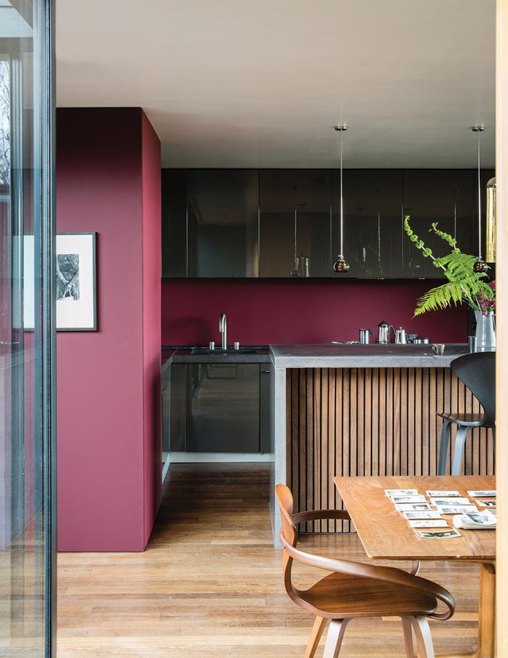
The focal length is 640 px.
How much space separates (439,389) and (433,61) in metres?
1.94

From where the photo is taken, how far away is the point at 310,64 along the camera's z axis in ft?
10.4

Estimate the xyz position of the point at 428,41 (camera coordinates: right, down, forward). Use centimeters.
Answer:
(78, -130, 288)

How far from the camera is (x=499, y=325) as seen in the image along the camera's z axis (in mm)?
1190

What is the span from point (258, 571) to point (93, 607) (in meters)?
0.87

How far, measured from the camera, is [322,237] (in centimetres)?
573

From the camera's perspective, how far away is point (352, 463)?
4.00 m

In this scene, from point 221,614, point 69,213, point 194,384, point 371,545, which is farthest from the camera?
point 194,384

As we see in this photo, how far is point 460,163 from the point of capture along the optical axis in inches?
217

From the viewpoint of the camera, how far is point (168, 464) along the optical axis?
5.53 m

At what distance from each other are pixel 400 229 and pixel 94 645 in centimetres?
424

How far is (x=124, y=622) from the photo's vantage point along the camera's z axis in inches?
114

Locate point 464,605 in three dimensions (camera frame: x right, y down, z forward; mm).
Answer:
(996, 1308, 3023)

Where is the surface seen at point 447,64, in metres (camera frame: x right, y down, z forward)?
(0.96, -1.32, 3.17)

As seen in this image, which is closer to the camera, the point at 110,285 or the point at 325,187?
the point at 110,285

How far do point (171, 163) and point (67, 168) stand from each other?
191 cm

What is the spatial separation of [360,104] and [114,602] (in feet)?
10.1

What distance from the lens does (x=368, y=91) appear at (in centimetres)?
360

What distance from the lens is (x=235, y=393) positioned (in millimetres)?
5500

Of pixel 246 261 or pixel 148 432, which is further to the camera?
pixel 246 261

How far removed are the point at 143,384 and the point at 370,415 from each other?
1418 millimetres

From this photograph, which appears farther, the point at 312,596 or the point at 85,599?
the point at 85,599

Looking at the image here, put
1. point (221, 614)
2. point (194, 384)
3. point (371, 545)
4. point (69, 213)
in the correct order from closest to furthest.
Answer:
point (371, 545) → point (221, 614) → point (69, 213) → point (194, 384)
